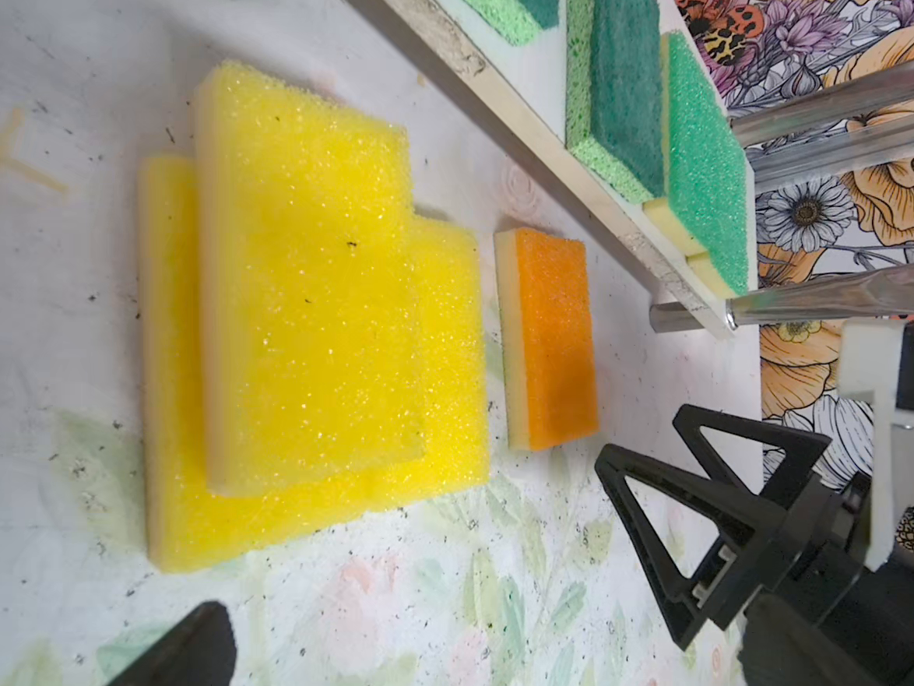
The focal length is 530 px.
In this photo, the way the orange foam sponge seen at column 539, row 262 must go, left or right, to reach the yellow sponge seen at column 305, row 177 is left.
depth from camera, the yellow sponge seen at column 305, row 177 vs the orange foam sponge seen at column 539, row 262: closer
